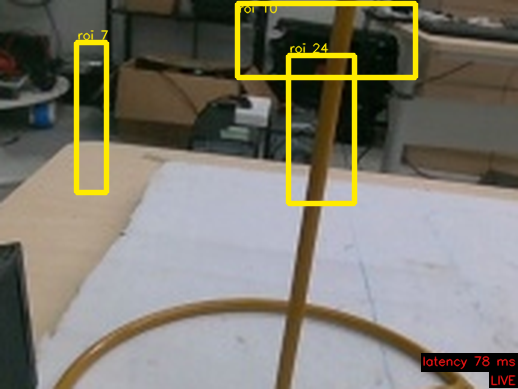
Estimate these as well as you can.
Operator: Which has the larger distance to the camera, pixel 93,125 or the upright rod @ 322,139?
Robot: It would be pixel 93,125.
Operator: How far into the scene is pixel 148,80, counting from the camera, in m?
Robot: The depth is 2.74 m.
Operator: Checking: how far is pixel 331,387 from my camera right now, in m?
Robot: 0.24 m, roughly.
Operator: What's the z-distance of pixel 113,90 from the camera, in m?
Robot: Maybe 3.14 m.
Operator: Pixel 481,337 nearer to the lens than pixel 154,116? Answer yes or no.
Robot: Yes
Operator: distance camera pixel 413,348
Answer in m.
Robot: 0.27 m or so.
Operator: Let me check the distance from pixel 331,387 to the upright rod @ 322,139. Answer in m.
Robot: Estimated: 0.11 m.
